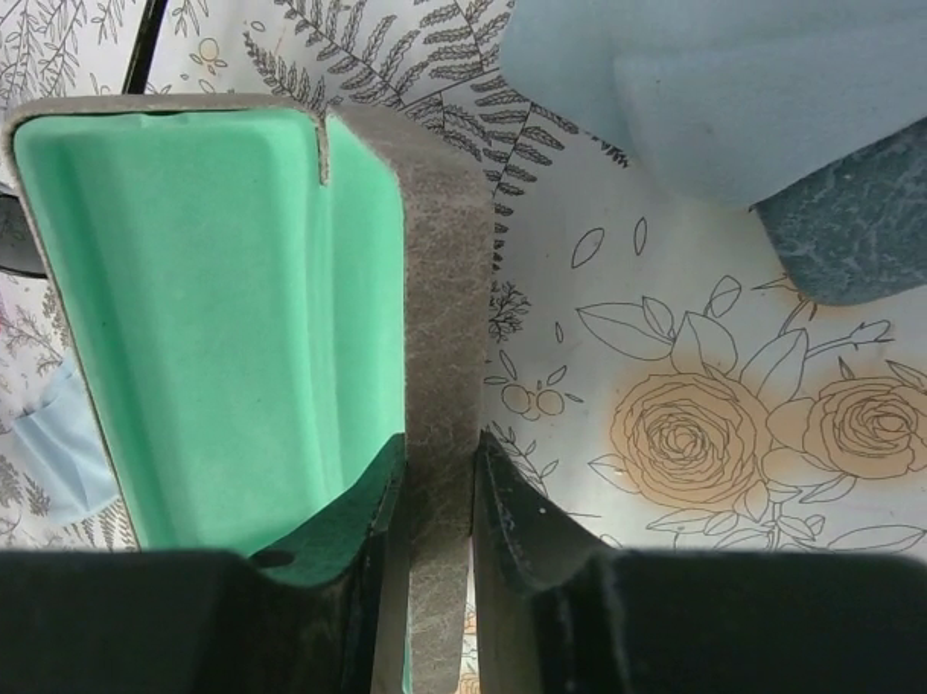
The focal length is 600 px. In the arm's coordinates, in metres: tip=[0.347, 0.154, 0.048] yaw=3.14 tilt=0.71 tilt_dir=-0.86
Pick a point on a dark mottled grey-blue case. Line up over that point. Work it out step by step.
Dark mottled grey-blue case: at (851, 229)
Where the gripper would land: (501, 397)
Offset right in the picture ≈ 0.077 m
Offset up in the picture ≈ 0.057 m
Picture right, in the arm's axes = (cos(yaw), sin(yaw)) = (cos(3.14), sin(3.14)) = (-1.000, 0.002)
Picture up, in the arm's axes = (-sin(yaw), cos(yaw)) = (-0.002, -1.000)
Move = offset right × picture right + offset up × picture up = 0.077 × (-1.000, 0.002) + 0.057 × (-0.002, -1.000) = (-0.077, -0.057) m
Goal = tip + move = (0.347, 0.154) + (-0.077, -0.057) = (0.270, 0.097) m
Length of the move = √((-0.077)² + (-0.057)²) = 0.096 m
Lined up to begin with (within 0.02 m)? 0.096 ≥ 0.02, so no
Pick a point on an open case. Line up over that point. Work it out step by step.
Open case: at (212, 305)
Where the gripper would land: (501, 397)
Offset right in the picture ≈ -0.059 m
Offset up in the picture ≈ 0.033 m
Picture right, in the arm's axes = (cos(yaw), sin(yaw)) = (cos(3.14), sin(3.14)) = (-1.000, 0.002)
Picture up, in the arm's axes = (-sin(yaw), cos(yaw)) = (-0.002, -1.000)
Move = offset right × picture right + offset up × picture up = -0.059 × (-1.000, 0.002) + 0.033 × (-0.002, -1.000) = (0.059, -0.033) m
Goal = tip + move = (0.347, 0.154) + (0.059, -0.033) = (0.406, 0.121) m
Length of the move = √(0.059² + (-0.033)²) = 0.068 m
Lined up to begin with (within 0.02 m)? 0.068 ≥ 0.02, so no
